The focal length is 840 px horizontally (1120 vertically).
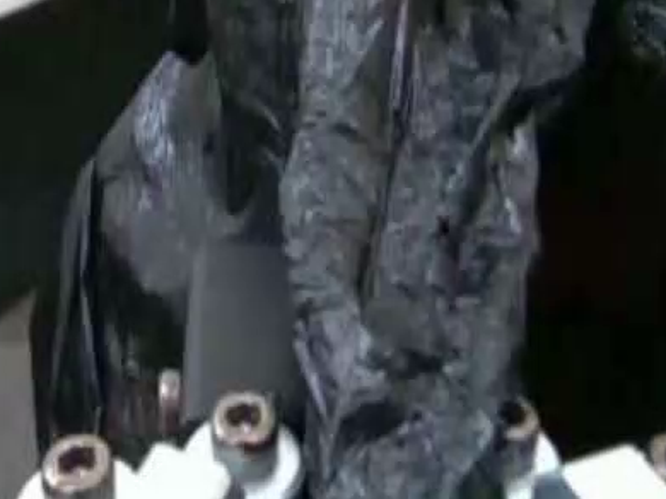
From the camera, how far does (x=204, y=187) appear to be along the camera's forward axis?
136mm

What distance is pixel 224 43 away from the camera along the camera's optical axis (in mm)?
132

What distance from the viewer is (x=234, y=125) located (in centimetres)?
13.2

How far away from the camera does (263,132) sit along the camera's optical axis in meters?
0.127

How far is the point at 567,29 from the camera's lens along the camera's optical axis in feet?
0.362

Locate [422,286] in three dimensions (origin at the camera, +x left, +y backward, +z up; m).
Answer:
(-0.010, -0.096, -0.003)

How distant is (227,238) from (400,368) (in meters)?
0.045

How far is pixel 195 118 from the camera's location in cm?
14.1

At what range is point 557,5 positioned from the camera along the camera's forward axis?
0.110 meters

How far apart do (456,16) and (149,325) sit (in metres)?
0.065

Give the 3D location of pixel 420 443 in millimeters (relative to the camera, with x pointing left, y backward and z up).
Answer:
(-9, -91, -15)

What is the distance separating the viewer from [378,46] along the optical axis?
0.101 metres

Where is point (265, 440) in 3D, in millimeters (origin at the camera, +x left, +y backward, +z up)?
(8, -96, -16)

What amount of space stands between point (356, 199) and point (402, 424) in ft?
0.066

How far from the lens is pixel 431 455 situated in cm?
9.0
